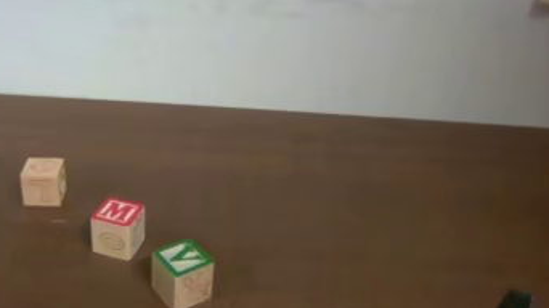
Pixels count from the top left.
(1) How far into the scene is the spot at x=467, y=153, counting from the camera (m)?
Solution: About 0.596 metres.
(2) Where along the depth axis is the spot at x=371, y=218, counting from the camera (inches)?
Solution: It's 18.1 inches away.
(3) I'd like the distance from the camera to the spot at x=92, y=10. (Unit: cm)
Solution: 56.0 centimetres, roughly.
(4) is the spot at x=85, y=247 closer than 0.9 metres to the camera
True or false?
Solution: True.
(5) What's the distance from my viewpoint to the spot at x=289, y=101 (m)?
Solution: Estimated at 0.638 metres.
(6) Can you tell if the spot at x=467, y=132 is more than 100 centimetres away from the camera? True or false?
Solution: False.
